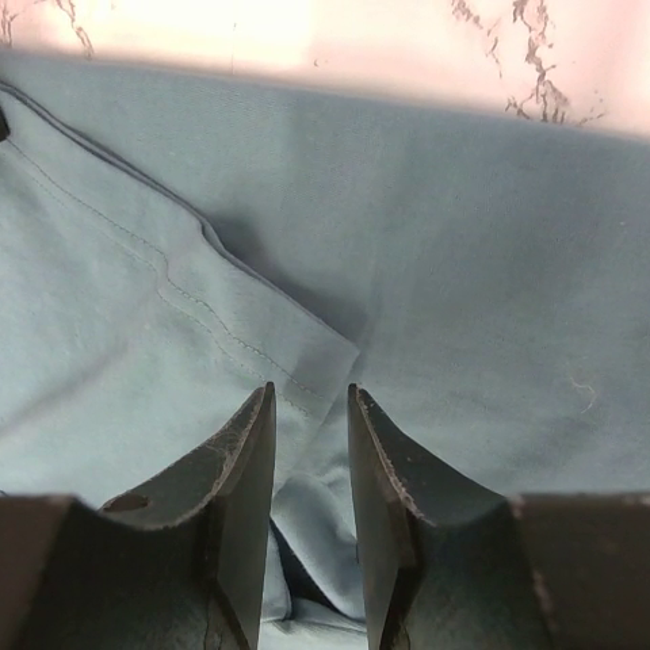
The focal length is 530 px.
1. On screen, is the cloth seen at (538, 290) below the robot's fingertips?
no
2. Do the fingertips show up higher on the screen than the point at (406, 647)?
yes
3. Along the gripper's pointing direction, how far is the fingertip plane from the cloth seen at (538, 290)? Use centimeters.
2.1
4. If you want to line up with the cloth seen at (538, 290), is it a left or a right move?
right
